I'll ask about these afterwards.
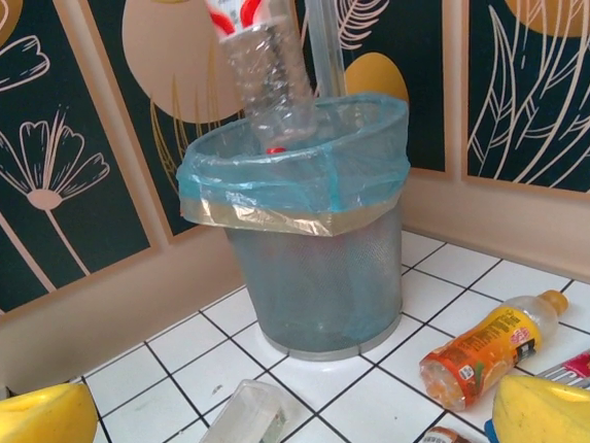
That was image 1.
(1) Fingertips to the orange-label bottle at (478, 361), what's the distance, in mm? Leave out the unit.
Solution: 380
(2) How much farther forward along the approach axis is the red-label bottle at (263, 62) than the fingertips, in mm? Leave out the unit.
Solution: 359
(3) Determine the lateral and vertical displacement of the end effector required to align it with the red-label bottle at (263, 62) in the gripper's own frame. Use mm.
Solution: 21 to the left / 61 up
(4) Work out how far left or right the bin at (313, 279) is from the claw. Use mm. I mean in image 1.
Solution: 31 to the right
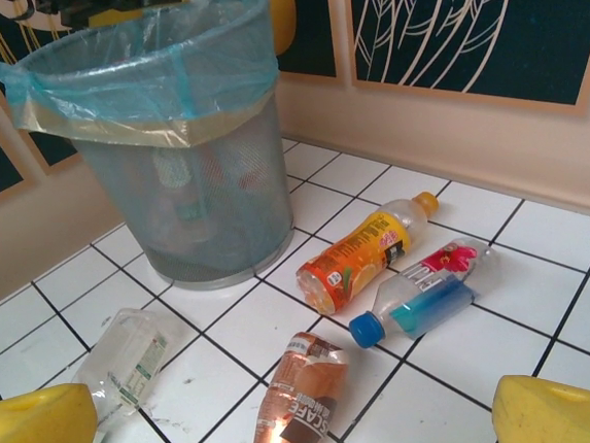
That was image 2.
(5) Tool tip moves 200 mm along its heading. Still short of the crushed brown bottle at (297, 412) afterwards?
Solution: No.
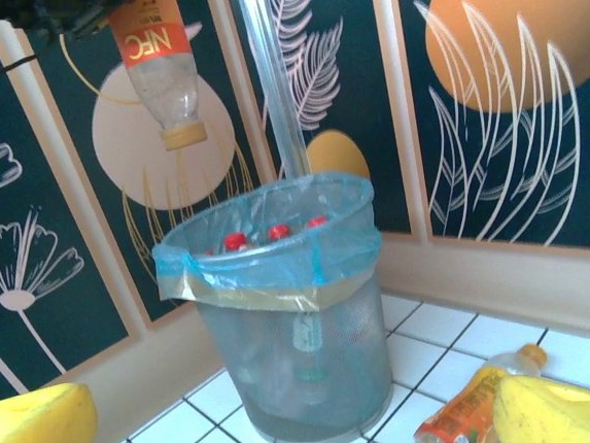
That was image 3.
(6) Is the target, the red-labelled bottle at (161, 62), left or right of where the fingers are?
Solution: left
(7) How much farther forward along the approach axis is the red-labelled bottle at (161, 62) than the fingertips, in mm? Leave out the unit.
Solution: 288
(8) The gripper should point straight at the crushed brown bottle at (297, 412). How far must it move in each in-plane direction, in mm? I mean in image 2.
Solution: 10 to the right / 183 down
